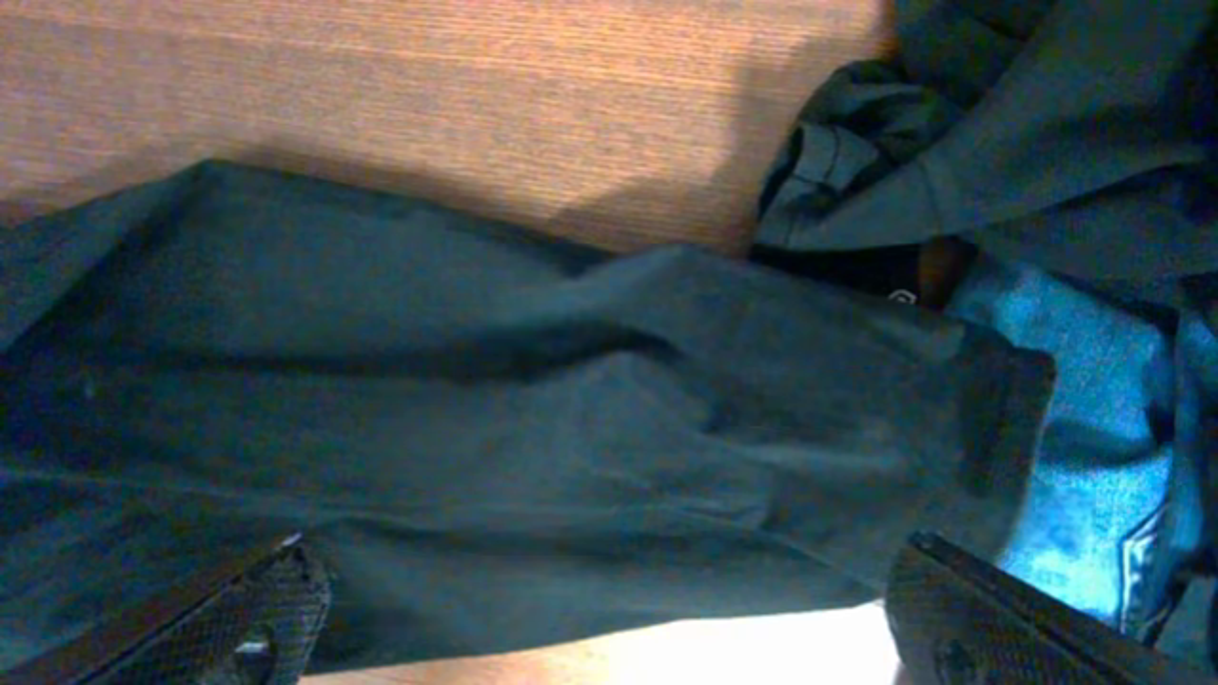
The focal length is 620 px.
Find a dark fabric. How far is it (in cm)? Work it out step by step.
Position in the image: (581, 444)
Edge pixels: (521, 646), (526, 235)
Span in pixels = √((526 - 521)² + (646 - 235)²) = 411 px
Physical span ≈ 22.4 cm
Depth = focal length × physical span / span in pixels = 620 × 22.4 / 411 = 33.8 cm
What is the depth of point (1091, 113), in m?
0.234
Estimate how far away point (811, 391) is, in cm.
26.4
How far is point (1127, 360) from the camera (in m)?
0.248
